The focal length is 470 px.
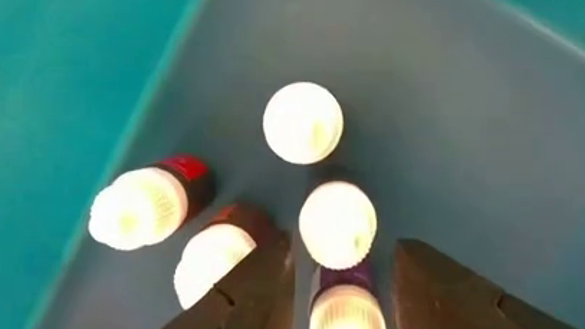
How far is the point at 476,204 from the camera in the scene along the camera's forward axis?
0.439 ft

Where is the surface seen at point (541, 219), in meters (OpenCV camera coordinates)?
(0.073, 0.016, 0.133)

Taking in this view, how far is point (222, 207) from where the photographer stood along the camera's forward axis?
0.140 meters

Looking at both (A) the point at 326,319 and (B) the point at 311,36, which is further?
(B) the point at 311,36

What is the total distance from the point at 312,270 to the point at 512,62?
8.3 cm

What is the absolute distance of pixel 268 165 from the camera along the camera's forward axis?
13.7cm

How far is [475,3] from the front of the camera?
12.6cm

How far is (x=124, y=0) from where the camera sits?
5.24 inches

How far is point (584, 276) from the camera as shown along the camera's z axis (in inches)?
5.27

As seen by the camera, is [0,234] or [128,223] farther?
[0,234]

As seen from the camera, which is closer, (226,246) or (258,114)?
(226,246)

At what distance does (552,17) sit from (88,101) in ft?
0.436

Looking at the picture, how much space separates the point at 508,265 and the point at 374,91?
6.5 cm

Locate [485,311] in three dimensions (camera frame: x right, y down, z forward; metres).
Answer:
(0.028, 0.022, 0.067)

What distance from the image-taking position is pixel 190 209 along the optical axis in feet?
0.386

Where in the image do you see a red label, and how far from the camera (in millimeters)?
(184, 167), 124 millimeters

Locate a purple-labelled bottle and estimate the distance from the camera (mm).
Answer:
[345,325], 100 mm

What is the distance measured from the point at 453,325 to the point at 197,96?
0.096m

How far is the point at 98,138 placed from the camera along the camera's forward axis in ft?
0.459
